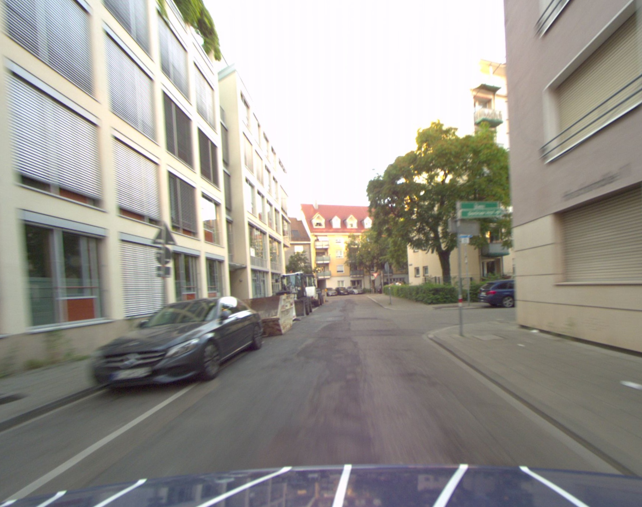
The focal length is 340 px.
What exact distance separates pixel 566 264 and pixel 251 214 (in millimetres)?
21607

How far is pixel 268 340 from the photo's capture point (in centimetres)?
1087

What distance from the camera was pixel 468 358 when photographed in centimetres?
631

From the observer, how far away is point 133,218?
12343 mm

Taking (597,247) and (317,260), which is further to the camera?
(317,260)

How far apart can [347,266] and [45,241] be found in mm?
58480

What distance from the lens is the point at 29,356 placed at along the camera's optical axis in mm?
7710

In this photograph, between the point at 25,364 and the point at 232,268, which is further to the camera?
the point at 232,268

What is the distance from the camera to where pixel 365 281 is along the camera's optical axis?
6820cm

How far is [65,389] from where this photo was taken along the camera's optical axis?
6467 millimetres

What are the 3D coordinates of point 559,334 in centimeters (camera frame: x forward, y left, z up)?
(689, -521, -176)

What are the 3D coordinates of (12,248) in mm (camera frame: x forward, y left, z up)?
(7783, 6392, 46)

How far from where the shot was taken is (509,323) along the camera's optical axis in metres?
10.7

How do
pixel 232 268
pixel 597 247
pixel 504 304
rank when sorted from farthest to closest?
1. pixel 232 268
2. pixel 504 304
3. pixel 597 247

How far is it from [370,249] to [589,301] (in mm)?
52721

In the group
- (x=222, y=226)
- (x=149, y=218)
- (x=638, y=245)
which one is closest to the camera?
(x=638, y=245)

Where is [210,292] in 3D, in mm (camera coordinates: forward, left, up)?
(17826, 5499, -2067)

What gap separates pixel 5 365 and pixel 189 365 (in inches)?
180

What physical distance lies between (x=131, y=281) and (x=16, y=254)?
3.86m

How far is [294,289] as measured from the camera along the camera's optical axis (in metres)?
19.0

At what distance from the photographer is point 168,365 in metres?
5.04

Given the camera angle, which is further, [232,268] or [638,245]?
[232,268]

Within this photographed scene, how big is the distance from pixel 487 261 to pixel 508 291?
1917cm
